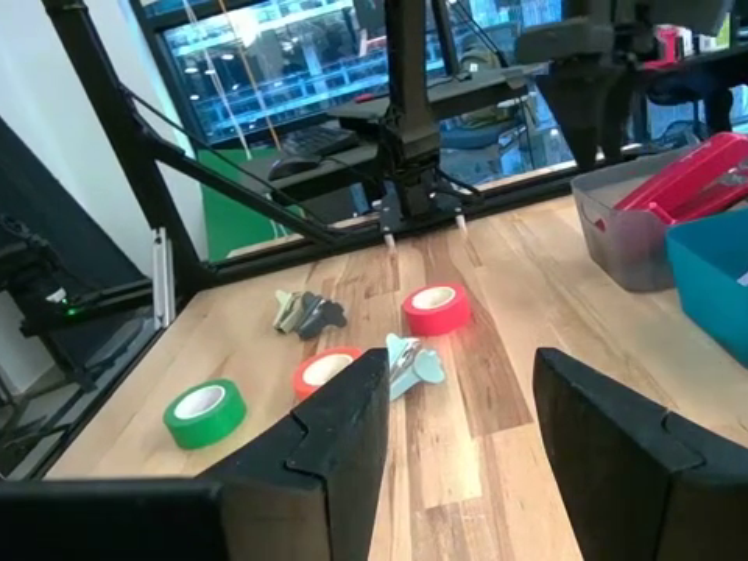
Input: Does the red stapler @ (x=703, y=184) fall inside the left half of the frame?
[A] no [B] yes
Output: [A] no
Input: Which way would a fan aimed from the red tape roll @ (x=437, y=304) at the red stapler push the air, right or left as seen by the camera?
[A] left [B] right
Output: [B] right
